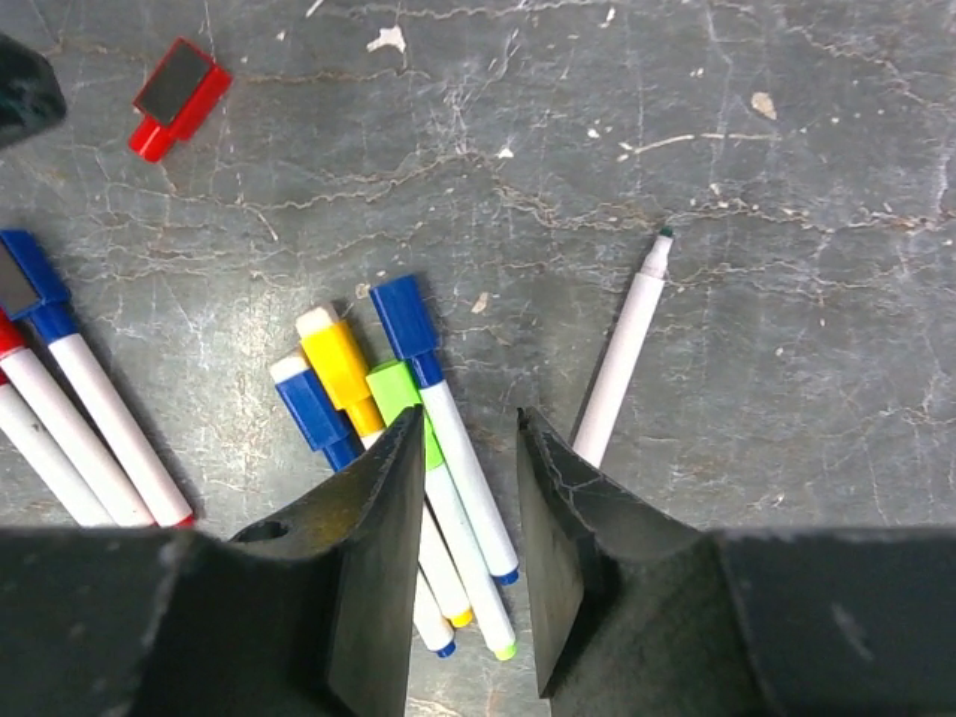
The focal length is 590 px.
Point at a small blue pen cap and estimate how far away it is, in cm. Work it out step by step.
Pixel: (323, 426)
Edge pixels: (296, 423), (329, 402)
Apparent size = sqrt((329 - 296)^2 + (423 - 402)^2) = 39 px
Physical size: about 1.2 cm
Depth = focal length * physical size / apparent size = 590 * 1.2 / 39 = 18.2 cm
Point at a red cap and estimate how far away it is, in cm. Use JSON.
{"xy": [11, 342], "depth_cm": 17.3}
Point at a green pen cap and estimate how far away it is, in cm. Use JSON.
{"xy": [390, 381], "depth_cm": 17.2}
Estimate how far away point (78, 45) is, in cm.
16.7
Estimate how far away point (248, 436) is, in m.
0.188
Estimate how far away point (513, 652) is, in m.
0.195
